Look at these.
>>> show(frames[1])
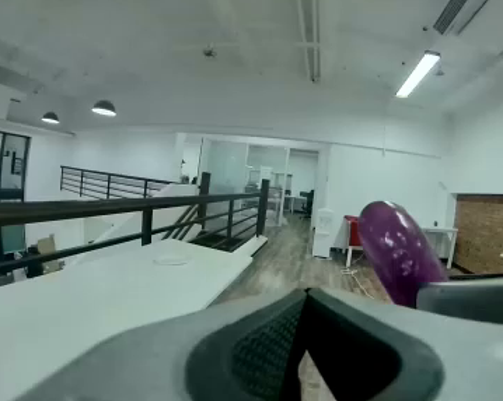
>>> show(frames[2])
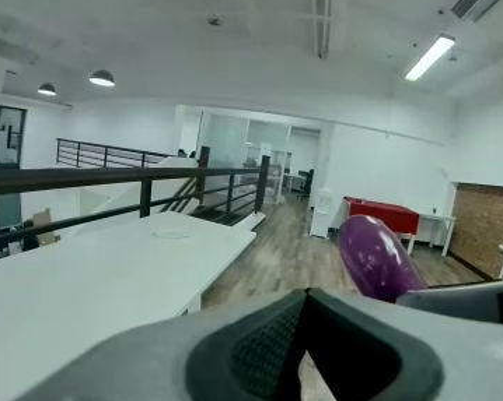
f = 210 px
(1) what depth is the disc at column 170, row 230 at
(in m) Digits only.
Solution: 1.09
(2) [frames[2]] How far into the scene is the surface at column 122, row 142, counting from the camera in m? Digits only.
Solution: 5.61
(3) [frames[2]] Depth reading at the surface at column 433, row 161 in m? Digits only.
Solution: 3.16
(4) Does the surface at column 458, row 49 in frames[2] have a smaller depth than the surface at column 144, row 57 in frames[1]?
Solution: yes
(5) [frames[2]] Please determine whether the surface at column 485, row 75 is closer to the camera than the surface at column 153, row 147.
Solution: yes
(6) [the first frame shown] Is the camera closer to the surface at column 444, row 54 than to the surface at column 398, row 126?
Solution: yes
